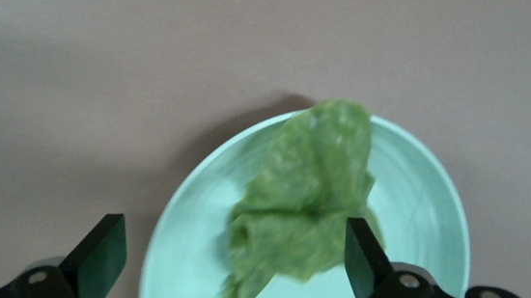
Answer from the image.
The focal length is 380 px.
<question>In this picture, the mint plate @ x=421, y=185 is left of the gripper or right? Answer in a sentence.</question>
<answer>Measured against the claw, the mint plate @ x=421, y=185 lies right.</answer>
<question>Looking at the image, is the lettuce @ x=311, y=185 situated on the gripper's left or right? Answer in a sentence.</question>
<answer>From the hand's current position, the lettuce @ x=311, y=185 is to the right.</answer>
<question>How far back from the lens is the lettuce @ x=311, y=185? Roughly is fine. Answer in a sentence.</question>
<answer>From the viewpoint of this photo, the lettuce @ x=311, y=185 is 19 cm away.</answer>
<question>Tell me how much farther the gripper must advance to line up with the mint plate @ x=421, y=185. Roughly is fine. Answer in a sentence.</question>
<answer>Looking down the gripper's axis, the fingertips are behind the mint plate @ x=421, y=185 by 6 cm.</answer>
